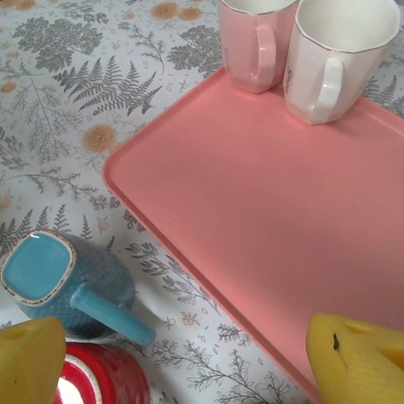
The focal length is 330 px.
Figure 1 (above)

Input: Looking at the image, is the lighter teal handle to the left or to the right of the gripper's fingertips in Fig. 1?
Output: Left.
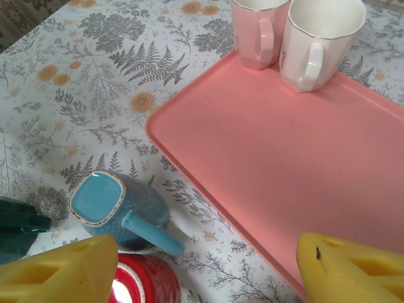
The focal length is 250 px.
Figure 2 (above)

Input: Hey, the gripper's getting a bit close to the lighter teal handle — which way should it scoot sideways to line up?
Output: Left.
